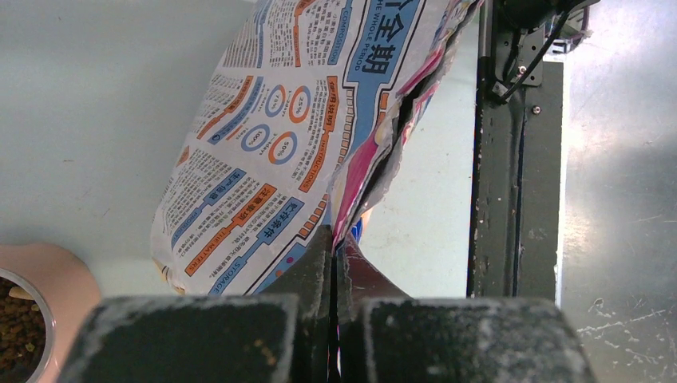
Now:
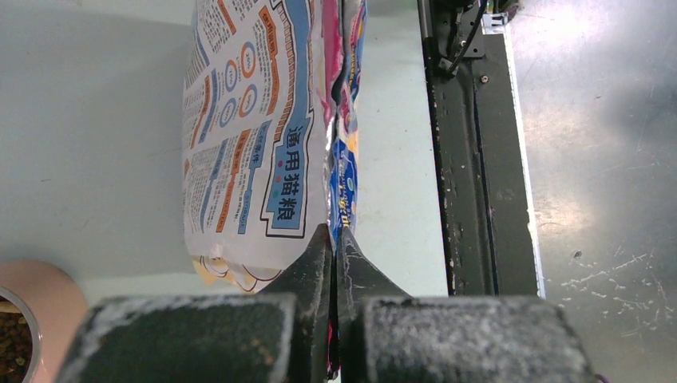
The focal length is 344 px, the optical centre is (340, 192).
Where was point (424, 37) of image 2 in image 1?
[480, 56]
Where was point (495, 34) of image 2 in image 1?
[555, 62]
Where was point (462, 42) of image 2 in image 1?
[521, 68]
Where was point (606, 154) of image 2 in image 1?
[645, 204]
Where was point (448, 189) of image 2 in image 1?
[480, 220]
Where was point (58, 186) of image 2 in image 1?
[81, 168]
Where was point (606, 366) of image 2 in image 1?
out of view
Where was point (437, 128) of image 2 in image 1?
[479, 155]
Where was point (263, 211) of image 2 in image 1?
hidden
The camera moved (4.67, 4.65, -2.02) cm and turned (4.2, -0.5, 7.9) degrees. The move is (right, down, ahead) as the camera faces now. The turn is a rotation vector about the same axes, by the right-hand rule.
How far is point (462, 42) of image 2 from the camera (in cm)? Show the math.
Match in image 1: (521, 68)
Lens distortion: small
Without the rotation = (521, 68) rotated by (-4.2, 0.5, -7.9) degrees = (503, 72)
Parallax in x = 503 - 462 = 41 px
Pixels from centre = 503 - 340 = 163 px
Depth = (focal length * move right - pixels from centre * move ahead) / parallax = (344 * 4.67 - 163 * (-2.02)) / 41 = (1606.48 - (-329.26)) / 41 = 1935.74 / 41 = 47.2 cm
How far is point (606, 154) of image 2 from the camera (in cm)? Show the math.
Match in image 1: (645, 204)
Lens distortion: small
Without the rotation = (645, 204) rotated by (-4.2, 0.5, -7.9) degrees = (651, 187)
Parallax in x = 651 - 606 = 45 px
Pixels from centre = 651 - 340 = 311 px
Depth = (focal length * move right - pixels from centre * move ahead) / parallax = (344 * 4.67 - 311 * (-2.02)) / 45 = (1606.48 - (-628.22)) / 45 = 2234.7 / 45 = 49.7 cm
